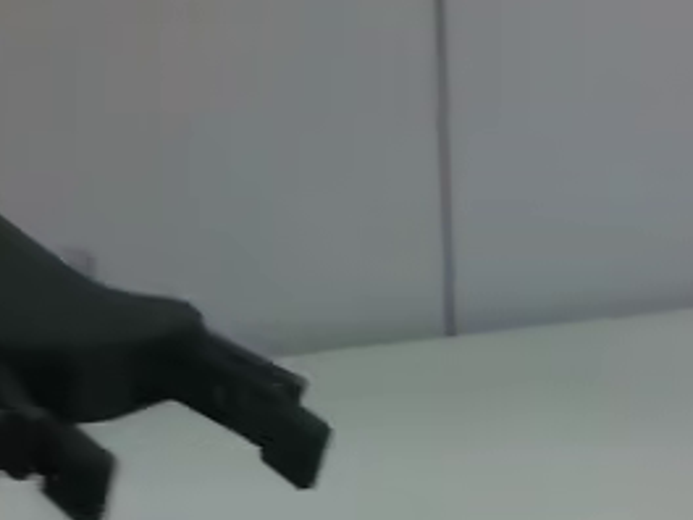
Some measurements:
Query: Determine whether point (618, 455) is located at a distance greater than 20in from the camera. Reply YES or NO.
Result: YES
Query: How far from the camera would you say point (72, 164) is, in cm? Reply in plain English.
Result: The z-distance from the camera to point (72, 164) is 86.3cm.
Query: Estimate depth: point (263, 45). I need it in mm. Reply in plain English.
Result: Point (263, 45) has a depth from the camera of 871mm.
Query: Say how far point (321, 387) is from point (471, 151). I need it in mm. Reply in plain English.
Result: The Euclidean distance from point (321, 387) to point (471, 151) measures 169mm.
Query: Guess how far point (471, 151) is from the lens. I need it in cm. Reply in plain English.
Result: The distance between the lens and point (471, 151) is 91.2cm.
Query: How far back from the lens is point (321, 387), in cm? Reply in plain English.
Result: From the viewpoint of this photo, point (321, 387) is 84.0cm away.
